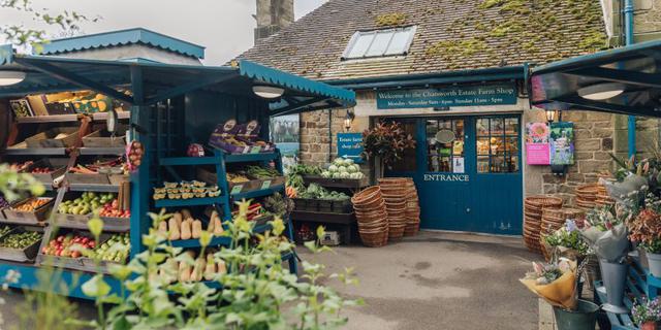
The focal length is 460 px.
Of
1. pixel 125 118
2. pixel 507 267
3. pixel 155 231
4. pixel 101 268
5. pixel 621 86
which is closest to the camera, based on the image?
pixel 155 231

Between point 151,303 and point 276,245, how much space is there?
48 cm

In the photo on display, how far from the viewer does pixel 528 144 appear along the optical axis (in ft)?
27.0

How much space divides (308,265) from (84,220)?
4.30m

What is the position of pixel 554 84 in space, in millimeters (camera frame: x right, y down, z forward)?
(1900, -689, 3945)

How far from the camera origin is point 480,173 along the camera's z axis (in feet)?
29.4

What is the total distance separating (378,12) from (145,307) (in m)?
11.5

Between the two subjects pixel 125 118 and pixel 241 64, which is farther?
pixel 125 118

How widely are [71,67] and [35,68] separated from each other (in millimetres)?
502

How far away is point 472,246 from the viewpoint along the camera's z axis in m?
7.98

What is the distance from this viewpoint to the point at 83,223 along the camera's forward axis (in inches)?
201

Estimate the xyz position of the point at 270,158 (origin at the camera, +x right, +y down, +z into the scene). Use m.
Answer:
(-0.82, -0.09, 6.28)

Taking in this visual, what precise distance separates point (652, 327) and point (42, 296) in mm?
3738

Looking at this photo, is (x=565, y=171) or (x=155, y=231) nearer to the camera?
(x=155, y=231)

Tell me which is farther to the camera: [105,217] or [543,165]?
[543,165]

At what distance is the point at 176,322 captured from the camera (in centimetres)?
147

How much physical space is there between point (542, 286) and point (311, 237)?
5074 millimetres

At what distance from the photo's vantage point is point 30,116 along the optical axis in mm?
6297

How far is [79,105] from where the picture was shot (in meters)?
6.07

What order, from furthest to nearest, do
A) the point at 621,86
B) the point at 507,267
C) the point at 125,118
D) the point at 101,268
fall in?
the point at 507,267 → the point at 125,118 → the point at 101,268 → the point at 621,86

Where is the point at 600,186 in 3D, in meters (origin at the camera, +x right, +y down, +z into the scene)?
(4.05, 0.32, 6.96)

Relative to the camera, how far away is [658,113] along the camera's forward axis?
4934mm

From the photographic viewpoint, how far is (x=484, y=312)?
498cm
